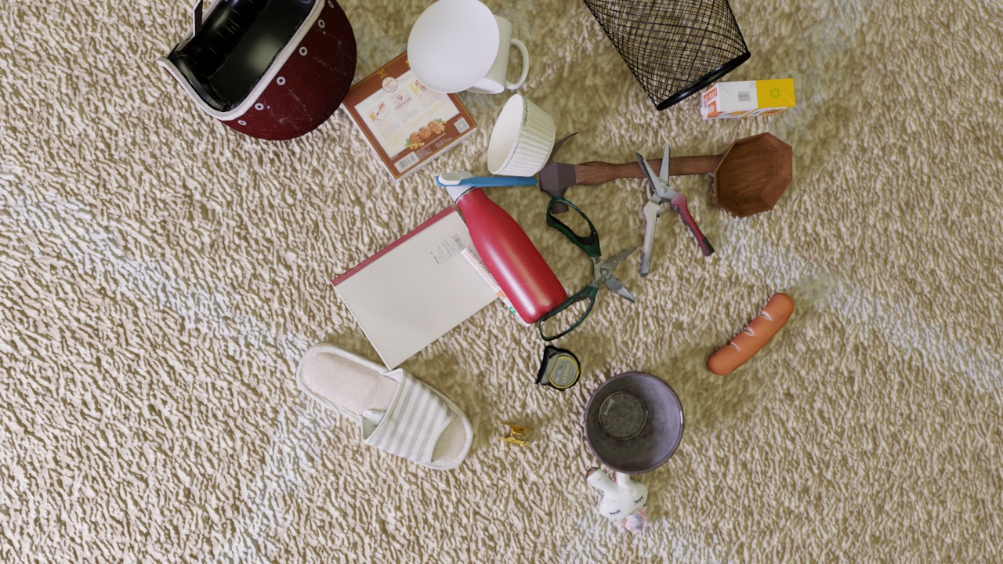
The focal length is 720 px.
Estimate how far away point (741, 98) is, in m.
1.05
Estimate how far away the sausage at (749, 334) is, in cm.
107.9
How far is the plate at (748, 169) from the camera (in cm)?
106.6
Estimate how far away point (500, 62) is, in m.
0.99
